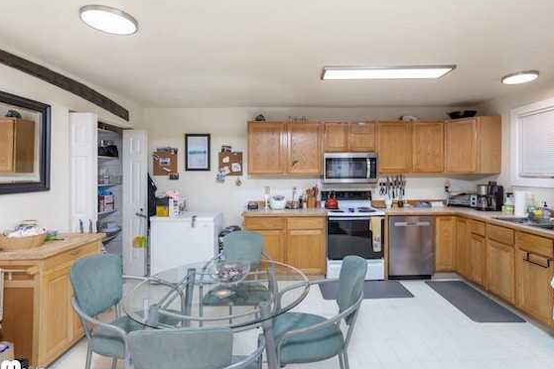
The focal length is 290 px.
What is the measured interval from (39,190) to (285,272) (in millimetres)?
2134

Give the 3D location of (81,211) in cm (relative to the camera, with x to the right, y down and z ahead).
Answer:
(-184, 26, 290)

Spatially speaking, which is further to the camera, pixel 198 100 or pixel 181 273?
pixel 198 100

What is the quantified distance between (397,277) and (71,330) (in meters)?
3.40

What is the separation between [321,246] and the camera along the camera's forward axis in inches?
145

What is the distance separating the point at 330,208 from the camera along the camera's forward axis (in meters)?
3.95

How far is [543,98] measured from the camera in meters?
3.02

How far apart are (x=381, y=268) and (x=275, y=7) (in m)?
3.14

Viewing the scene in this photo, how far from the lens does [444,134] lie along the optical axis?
3896mm

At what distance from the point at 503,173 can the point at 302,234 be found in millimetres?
2685

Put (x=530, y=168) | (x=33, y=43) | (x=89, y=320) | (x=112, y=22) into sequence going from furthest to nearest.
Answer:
(x=530, y=168), (x=33, y=43), (x=112, y=22), (x=89, y=320)

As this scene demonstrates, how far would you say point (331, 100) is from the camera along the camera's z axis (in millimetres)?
3806

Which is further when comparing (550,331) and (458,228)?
(458,228)

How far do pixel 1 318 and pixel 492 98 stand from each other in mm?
5269

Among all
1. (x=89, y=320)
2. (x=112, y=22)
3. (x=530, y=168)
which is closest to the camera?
(x=89, y=320)

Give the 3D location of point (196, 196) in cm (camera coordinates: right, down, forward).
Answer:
(-116, 18, 433)

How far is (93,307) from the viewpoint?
186cm

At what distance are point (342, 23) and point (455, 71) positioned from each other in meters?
1.52

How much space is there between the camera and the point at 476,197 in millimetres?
3792

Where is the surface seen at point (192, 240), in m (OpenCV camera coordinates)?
(-1.04, 0.69, 3.69)

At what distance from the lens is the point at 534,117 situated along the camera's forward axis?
10.4 feet

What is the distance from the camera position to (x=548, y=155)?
117 inches

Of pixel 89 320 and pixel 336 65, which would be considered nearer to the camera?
pixel 89 320
